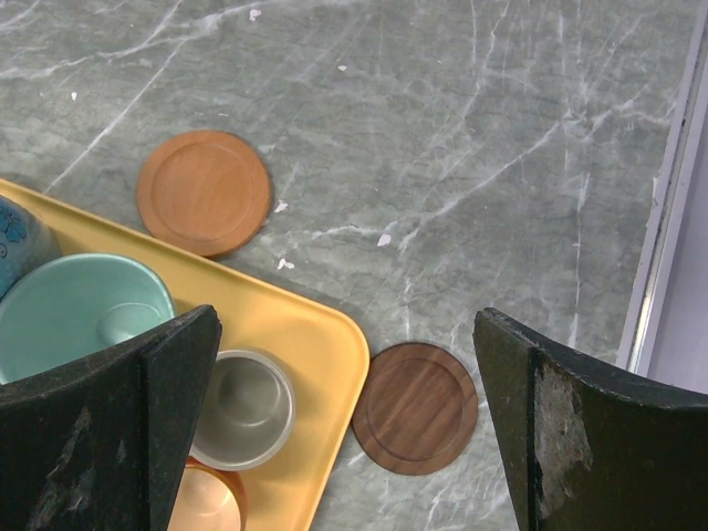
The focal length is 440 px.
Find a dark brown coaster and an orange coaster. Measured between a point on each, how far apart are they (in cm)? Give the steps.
Dark brown coaster: at (416, 407), depth: about 30.3 cm
Orange coaster: at (204, 191), depth: about 30.1 cm
Offset in the image plane: about 21.0 cm
Depth offset = 30.3 - 30.1 = 0.2 cm
Straight-line distance = sqrt(offset in the image plane^2 + depth offset^2) = sqrt(21.0^2 + 0.2^2) = 21.0 cm
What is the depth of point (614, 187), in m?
0.338
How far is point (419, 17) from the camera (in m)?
0.335
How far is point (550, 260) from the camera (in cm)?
32.7
